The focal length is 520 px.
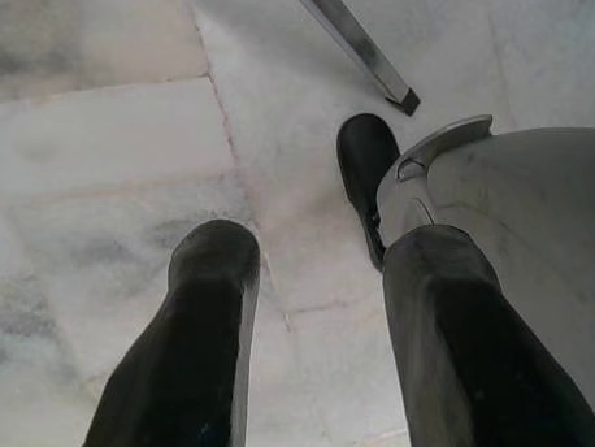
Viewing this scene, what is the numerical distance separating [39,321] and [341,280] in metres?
0.354

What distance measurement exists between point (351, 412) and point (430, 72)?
15.60 inches

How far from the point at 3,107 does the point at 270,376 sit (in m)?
0.424

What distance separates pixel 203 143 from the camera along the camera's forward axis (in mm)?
566

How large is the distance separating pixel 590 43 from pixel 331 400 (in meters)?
0.484

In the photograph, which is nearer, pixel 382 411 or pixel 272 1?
pixel 272 1

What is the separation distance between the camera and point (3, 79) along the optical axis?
553mm

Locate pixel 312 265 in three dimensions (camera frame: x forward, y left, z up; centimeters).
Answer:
(59.0, -1.7, -4.8)

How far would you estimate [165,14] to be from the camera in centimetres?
54.3

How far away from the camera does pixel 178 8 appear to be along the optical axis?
542mm

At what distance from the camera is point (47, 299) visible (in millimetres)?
593

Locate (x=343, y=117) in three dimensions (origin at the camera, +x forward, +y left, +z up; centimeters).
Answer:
(56.2, -5.0, 11.3)

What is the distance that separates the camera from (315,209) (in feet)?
1.902

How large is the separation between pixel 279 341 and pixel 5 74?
0.421 m

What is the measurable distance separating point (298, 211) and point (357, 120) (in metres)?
0.117

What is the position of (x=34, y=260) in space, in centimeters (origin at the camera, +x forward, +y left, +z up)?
(58.5, 30.1, -4.3)

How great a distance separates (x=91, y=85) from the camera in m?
0.554

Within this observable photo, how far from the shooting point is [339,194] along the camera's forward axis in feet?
1.893

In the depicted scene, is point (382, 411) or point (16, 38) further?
point (382, 411)

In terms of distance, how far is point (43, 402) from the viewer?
610 millimetres
